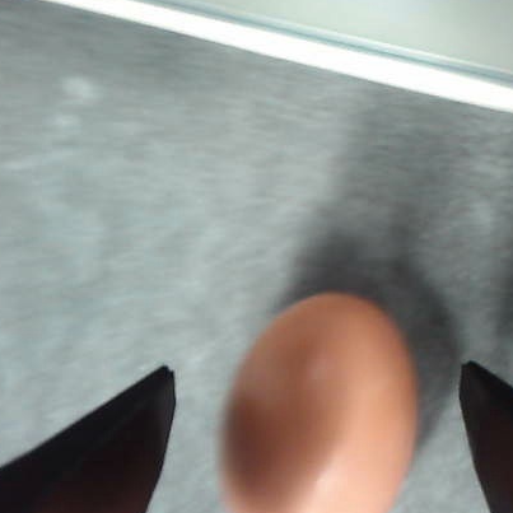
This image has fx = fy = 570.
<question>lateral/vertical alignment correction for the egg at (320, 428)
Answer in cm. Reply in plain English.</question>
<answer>Jog 0.0 centimeters to the left and 0.4 centimeters down.</answer>
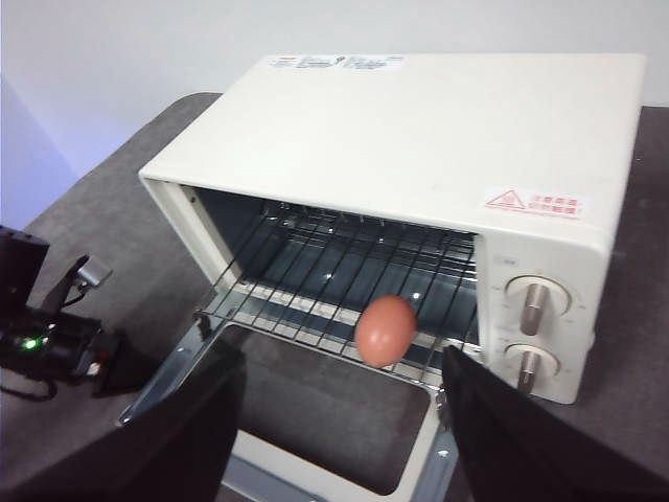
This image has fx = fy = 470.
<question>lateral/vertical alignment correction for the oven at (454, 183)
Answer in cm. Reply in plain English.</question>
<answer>Jog 7.0 centimeters to the right and 0.3 centimeters up.</answer>
